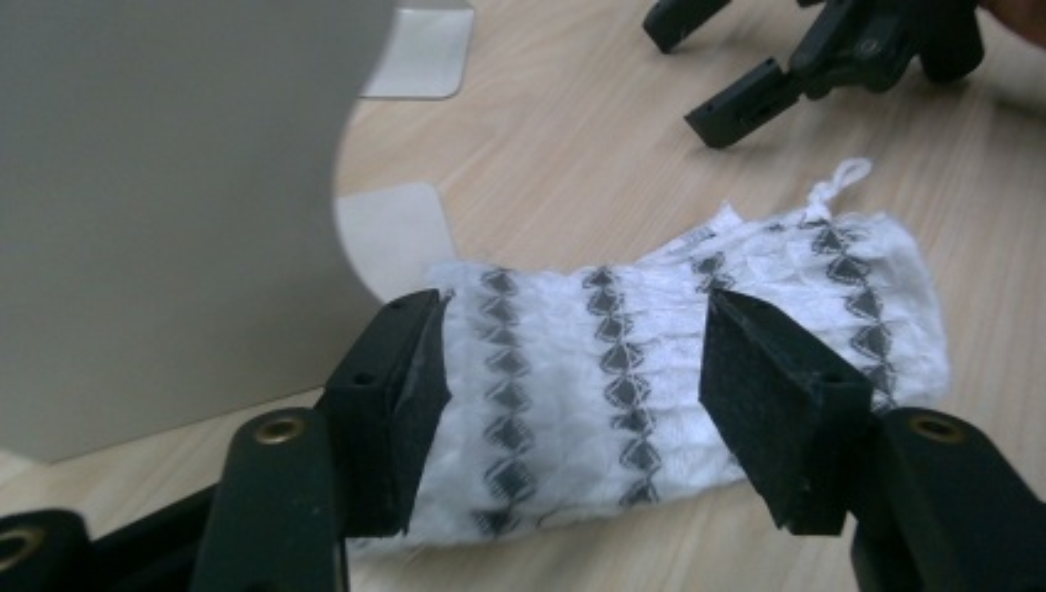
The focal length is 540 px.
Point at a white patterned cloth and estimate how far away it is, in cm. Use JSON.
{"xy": [578, 437], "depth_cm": 15.7}
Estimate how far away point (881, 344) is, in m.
0.167
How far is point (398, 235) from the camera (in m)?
0.214
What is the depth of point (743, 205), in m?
0.221
